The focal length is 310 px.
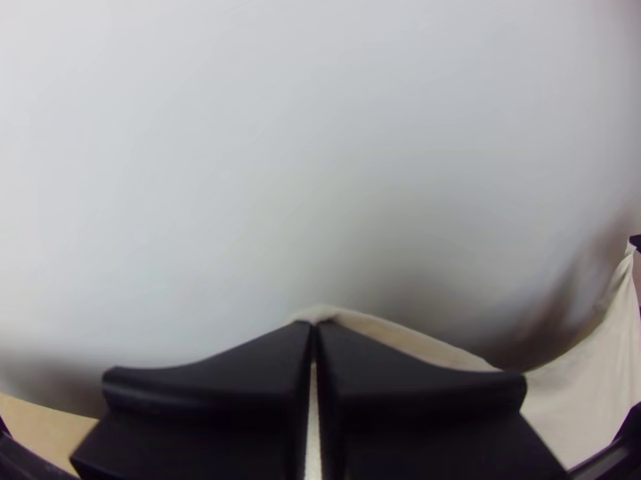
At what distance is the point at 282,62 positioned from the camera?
21.0cm

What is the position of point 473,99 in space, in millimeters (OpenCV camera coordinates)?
(156, -144, 261)

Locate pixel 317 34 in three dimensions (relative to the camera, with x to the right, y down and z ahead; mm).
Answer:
(-1, -164, 205)

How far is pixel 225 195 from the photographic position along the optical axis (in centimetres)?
24.4

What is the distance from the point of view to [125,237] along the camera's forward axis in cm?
23.4

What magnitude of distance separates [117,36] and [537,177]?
48.4 centimetres

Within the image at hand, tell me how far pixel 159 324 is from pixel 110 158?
0.171 m

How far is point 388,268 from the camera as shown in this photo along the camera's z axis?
319 millimetres

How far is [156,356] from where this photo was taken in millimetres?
290

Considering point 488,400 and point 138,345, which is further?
point 138,345

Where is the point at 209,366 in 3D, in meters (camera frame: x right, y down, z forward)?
(-0.021, 0.024, 0.053)

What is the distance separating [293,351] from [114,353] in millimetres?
325

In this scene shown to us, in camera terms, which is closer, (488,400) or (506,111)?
(488,400)

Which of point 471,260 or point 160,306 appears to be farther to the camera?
point 471,260

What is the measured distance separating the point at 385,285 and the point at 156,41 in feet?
1.052

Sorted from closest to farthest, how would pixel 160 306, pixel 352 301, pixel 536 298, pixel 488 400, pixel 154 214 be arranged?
1. pixel 488 400
2. pixel 154 214
3. pixel 160 306
4. pixel 352 301
5. pixel 536 298

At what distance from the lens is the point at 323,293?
31.1 cm

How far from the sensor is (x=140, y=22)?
162 mm

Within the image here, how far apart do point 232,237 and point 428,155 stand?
0.199 m

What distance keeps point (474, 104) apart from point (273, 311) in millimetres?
298

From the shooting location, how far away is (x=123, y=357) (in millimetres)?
280

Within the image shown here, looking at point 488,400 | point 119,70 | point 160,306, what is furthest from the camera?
point 160,306

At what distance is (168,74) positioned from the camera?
190 mm
